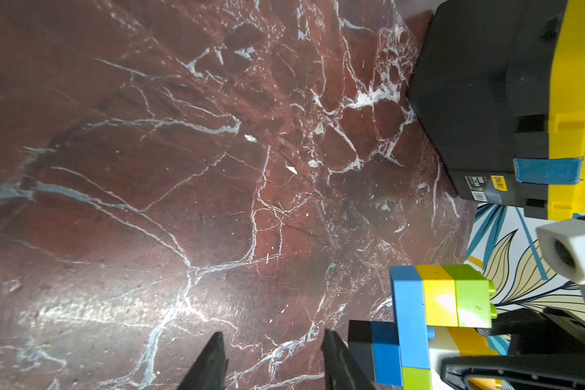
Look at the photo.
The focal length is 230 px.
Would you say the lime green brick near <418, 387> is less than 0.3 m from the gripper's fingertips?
yep
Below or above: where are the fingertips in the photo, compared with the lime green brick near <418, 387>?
above
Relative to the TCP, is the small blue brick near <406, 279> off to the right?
yep
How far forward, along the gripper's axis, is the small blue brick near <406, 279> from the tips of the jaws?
0.068 m
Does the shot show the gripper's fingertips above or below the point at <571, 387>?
above
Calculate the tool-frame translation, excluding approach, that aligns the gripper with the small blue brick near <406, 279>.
0.097 m right, 0.033 m down
